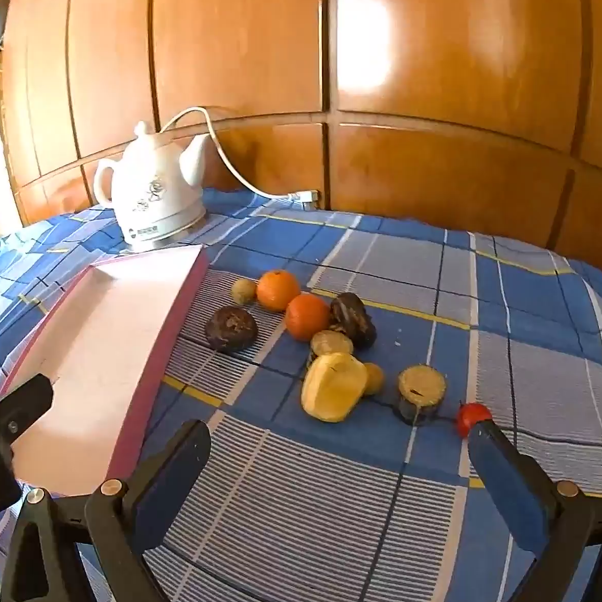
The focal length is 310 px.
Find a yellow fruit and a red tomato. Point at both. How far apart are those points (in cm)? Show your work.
Yellow fruit: pixel (334, 381), depth ~ 20.3 cm
Red tomato: pixel (471, 412), depth ~ 19.3 cm
Difference across the image ~ 9.5 cm
Depth difference = 20.3 - 19.3 = 1.0 cm
Total distance = sqrt(difference across the image**2 + depth difference**2) = sqrt(9.5**2 + 1.0**2) = 9.6 cm
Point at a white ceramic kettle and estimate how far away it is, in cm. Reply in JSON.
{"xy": [156, 197], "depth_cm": 36.3}
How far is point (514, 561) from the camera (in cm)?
12.6
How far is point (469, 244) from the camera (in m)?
0.40
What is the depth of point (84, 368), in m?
0.23
